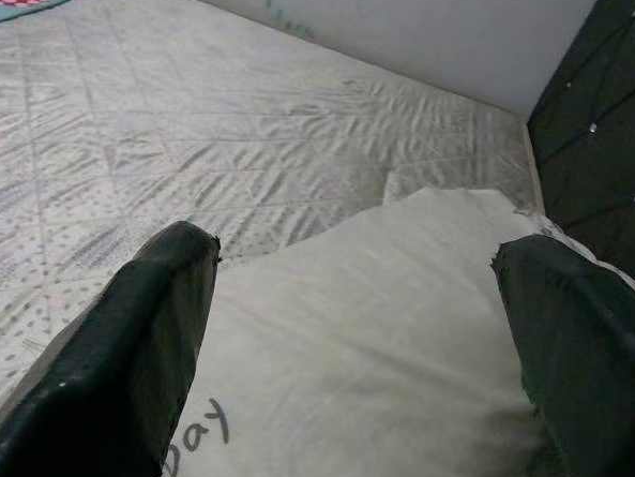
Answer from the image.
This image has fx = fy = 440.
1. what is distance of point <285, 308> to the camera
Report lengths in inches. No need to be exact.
That's 14 inches.
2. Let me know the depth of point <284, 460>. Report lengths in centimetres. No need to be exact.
Its depth is about 28 centimetres.
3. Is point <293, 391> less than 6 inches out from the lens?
nope
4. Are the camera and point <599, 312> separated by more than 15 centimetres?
nope
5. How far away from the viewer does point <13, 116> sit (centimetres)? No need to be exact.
About 69 centimetres from the camera.
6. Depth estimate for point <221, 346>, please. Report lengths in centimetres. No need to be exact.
The depth is 34 centimetres.
